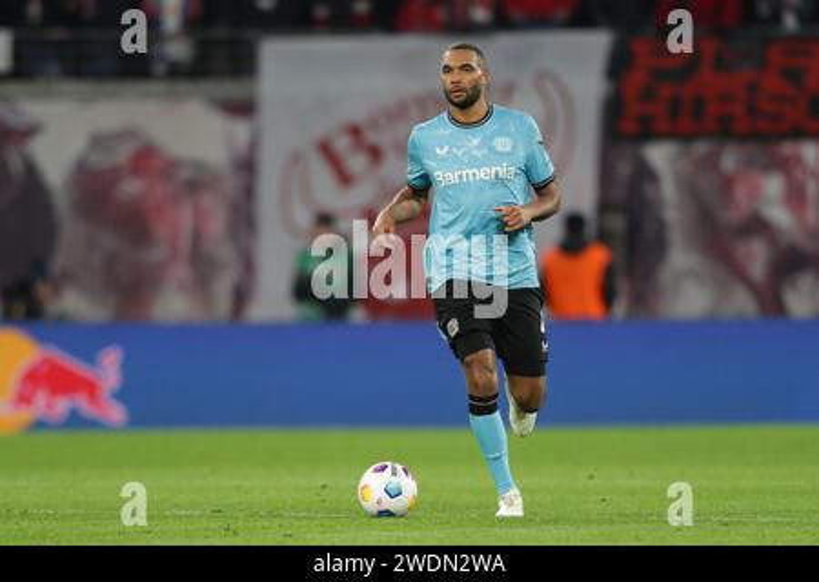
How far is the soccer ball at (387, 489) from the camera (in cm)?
1207.8
